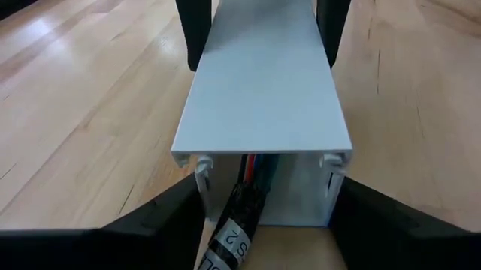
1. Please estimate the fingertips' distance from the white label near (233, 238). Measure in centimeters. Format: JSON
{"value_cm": 3.0}
